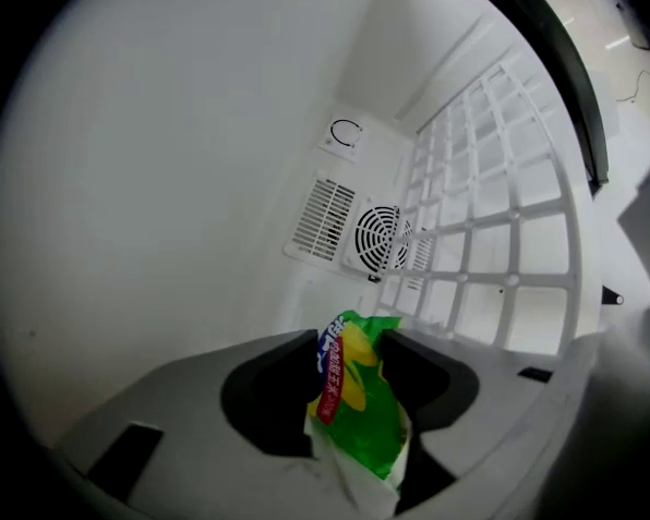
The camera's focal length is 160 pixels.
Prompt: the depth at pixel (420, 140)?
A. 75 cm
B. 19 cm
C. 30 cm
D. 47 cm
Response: B

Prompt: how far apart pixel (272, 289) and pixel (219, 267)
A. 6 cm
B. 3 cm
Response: A

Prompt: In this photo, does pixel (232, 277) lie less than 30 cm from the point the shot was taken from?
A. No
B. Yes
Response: B

